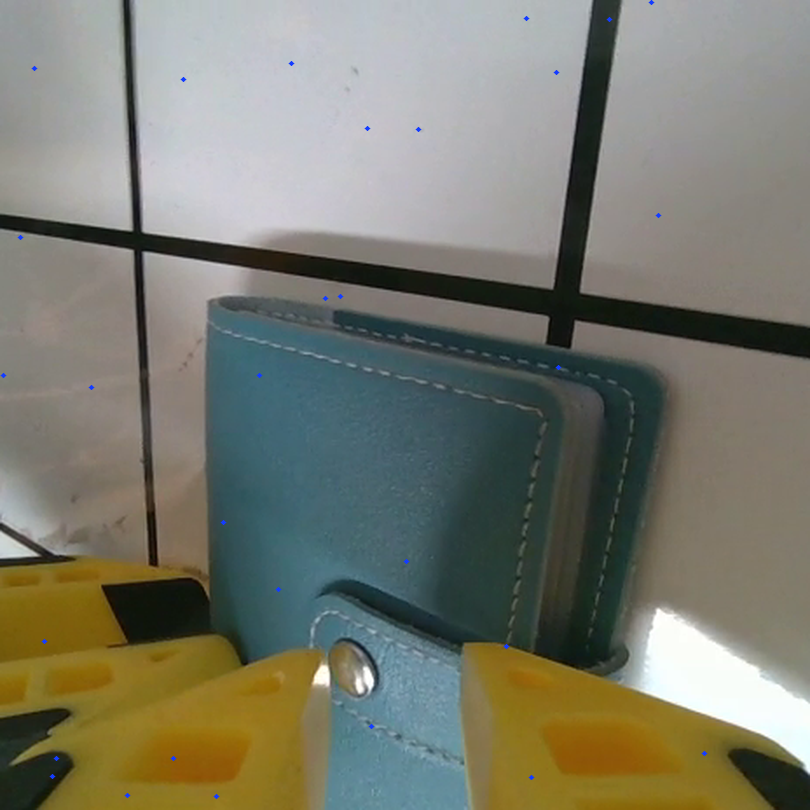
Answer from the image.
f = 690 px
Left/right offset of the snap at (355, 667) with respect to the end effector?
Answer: 0.006 meters left
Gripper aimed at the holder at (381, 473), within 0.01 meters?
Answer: No
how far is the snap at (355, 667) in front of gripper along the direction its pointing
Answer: 0.012 meters
